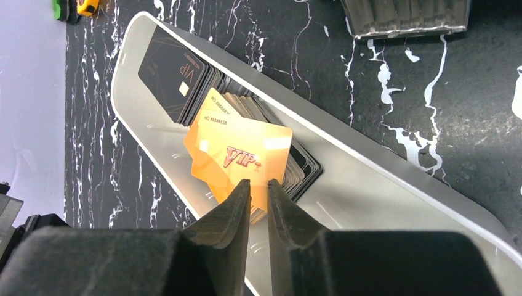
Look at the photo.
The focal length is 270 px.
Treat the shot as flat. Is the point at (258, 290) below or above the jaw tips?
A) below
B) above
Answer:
A) below
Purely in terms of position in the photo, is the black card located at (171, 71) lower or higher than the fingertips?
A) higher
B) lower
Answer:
A) higher
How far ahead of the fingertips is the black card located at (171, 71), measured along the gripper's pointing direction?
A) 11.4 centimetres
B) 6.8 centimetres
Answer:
A) 11.4 centimetres
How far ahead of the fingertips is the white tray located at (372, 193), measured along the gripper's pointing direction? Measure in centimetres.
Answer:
1.4 centimetres.
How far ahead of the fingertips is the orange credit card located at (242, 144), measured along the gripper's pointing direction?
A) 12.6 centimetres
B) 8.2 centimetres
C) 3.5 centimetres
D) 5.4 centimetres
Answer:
C) 3.5 centimetres
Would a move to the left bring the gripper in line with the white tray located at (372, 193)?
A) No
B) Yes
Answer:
A) No
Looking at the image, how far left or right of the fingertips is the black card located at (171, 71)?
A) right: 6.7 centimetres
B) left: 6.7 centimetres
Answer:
B) left: 6.7 centimetres
